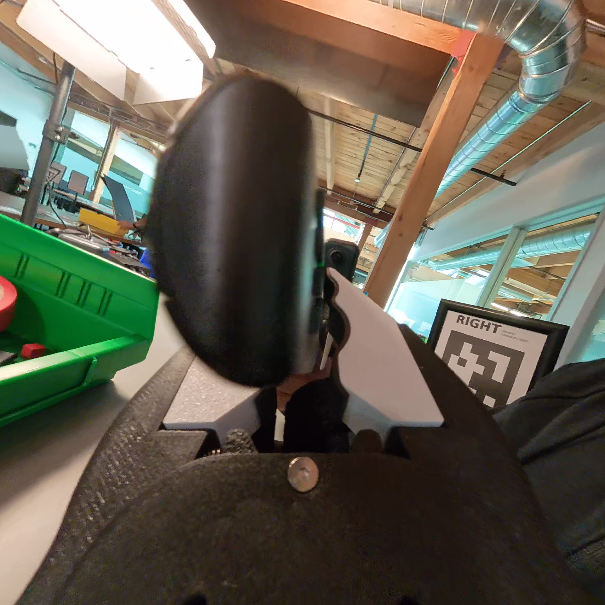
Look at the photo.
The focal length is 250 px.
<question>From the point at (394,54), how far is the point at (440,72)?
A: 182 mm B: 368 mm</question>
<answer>B</answer>
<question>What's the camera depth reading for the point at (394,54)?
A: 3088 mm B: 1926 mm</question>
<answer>B</answer>
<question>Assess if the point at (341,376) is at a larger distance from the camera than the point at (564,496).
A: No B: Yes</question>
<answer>A</answer>
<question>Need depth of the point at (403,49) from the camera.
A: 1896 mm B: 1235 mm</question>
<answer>A</answer>
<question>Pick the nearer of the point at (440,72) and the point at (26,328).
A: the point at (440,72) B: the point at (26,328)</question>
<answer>B</answer>
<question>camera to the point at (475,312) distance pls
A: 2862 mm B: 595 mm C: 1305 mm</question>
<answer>B</answer>
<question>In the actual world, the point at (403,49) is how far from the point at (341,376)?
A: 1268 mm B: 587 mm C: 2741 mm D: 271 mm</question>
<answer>C</answer>
